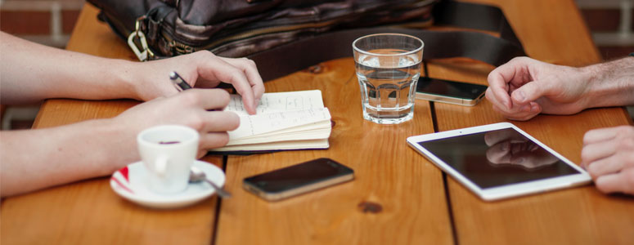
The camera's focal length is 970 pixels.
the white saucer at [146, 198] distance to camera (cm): 100.2
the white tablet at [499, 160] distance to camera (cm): 110.8
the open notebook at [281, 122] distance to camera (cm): 115.6
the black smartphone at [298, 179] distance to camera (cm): 106.8
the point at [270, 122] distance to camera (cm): 116.2
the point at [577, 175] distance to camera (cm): 107.1
